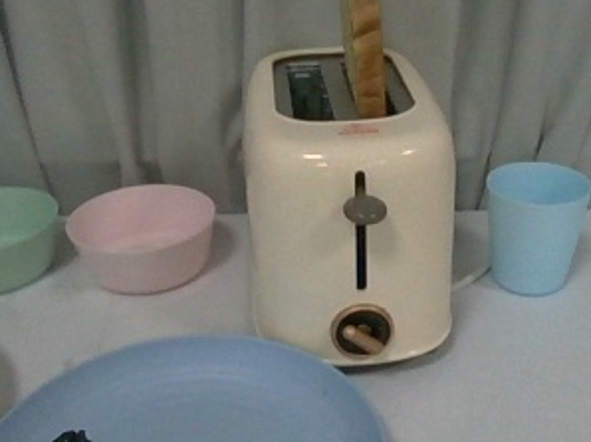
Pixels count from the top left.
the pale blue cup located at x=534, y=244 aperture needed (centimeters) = 6.5
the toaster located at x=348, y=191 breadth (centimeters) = 12.5
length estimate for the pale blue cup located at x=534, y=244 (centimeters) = 10.2
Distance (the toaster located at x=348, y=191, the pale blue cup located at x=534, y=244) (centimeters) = 18.7
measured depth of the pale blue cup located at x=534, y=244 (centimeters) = 57.3
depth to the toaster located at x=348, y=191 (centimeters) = 45.2
